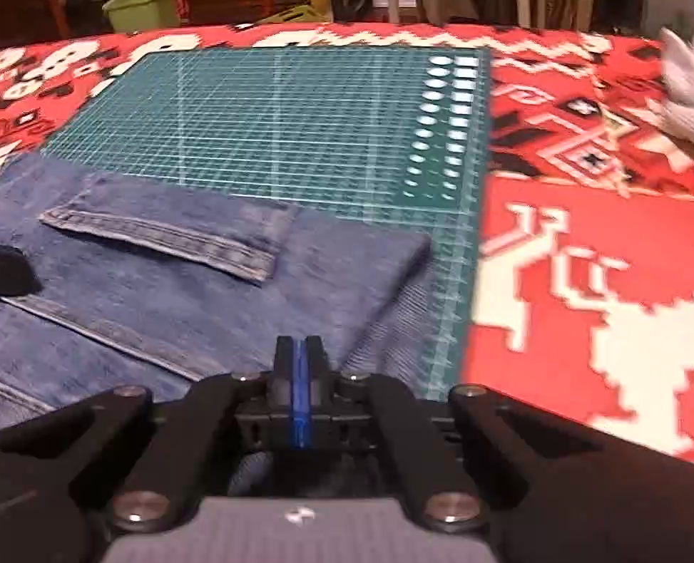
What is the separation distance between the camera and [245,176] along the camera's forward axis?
27.5cm

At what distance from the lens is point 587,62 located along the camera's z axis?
338 millimetres

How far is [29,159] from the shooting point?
259 mm

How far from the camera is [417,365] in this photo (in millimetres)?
182

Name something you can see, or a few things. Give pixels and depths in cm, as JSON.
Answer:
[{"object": "jeans", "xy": [205, 283], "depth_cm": 18.7}]

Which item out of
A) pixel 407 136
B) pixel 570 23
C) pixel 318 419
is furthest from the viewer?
pixel 570 23

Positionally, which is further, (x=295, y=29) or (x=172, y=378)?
(x=295, y=29)

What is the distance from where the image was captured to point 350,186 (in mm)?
260

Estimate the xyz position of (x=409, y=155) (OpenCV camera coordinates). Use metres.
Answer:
(0.033, -0.066, 0.273)

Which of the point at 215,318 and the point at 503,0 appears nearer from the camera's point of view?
the point at 215,318

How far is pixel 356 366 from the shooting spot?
0.559 feet

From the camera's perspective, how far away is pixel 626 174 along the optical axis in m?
0.25

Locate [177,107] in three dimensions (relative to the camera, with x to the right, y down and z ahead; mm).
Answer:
(-117, -119, 341)

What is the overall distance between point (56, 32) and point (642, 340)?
7.786 ft

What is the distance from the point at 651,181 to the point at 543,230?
0.252 ft

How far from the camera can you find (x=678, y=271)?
0.20 metres

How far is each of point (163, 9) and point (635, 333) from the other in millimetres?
1876

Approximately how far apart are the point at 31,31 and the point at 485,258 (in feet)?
8.77
